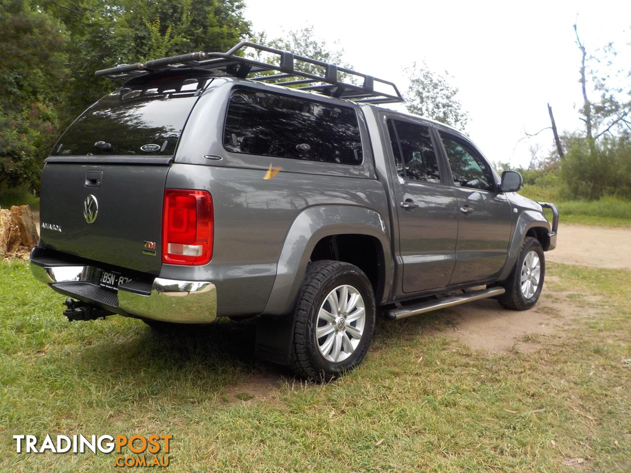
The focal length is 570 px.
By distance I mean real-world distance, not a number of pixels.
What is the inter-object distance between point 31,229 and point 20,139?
9.73 metres

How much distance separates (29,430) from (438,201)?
3.29 m

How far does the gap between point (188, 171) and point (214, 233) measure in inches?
13.9

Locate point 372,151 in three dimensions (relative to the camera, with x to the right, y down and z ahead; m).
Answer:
(0.43, -0.63, 4.25)

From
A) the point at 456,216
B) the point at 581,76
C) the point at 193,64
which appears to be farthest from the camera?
the point at 581,76

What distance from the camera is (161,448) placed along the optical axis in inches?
112

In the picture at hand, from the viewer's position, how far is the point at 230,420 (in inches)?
122

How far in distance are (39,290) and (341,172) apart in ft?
11.8

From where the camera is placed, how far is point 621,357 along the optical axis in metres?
4.48

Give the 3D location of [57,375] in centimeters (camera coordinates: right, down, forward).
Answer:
(-164, 89, 362)

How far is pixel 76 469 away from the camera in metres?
2.63

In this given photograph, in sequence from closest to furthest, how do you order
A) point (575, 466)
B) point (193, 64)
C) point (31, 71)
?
point (575, 466) < point (193, 64) < point (31, 71)

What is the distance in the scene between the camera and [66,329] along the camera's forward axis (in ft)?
15.1

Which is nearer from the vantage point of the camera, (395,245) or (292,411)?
(292,411)

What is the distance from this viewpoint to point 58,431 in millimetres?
2967

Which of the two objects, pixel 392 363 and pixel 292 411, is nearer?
pixel 292 411

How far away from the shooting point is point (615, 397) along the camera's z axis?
12.1ft

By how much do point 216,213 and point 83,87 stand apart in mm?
15409

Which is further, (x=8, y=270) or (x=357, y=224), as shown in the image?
(x=8, y=270)

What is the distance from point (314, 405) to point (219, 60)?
220 centimetres

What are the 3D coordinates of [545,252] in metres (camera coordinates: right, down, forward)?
(4.59, 0.32, 11.35)

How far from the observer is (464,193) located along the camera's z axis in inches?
198

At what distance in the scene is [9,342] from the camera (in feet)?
13.8
